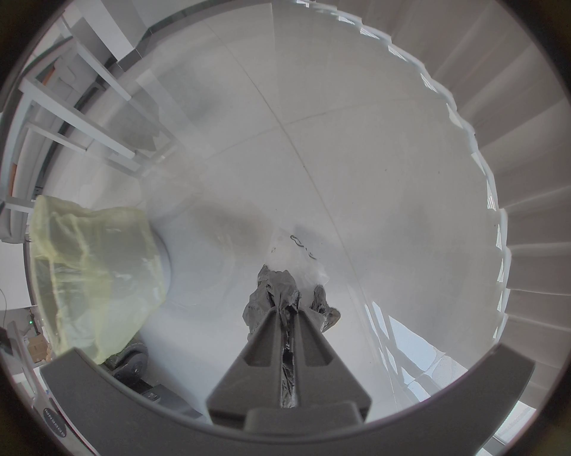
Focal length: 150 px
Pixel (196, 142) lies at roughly 303 mm from the camera.
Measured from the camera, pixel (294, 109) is 307 mm away.
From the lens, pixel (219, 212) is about 292 mm away.
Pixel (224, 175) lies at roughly 297 mm from the camera.
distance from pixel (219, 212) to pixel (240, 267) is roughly 117 mm
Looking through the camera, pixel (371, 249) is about 284 mm away.
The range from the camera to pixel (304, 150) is 299 mm.
